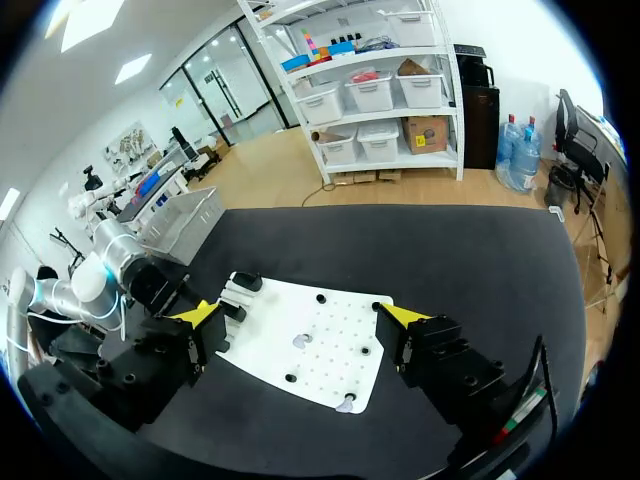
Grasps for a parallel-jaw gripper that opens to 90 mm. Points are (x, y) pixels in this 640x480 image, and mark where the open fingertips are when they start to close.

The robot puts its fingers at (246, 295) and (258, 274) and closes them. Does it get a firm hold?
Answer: Yes

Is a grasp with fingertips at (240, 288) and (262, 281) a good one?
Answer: No

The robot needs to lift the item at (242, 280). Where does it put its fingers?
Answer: [[243, 296], [260, 272]]

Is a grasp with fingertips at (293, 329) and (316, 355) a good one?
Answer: Yes

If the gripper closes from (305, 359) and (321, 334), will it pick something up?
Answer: No

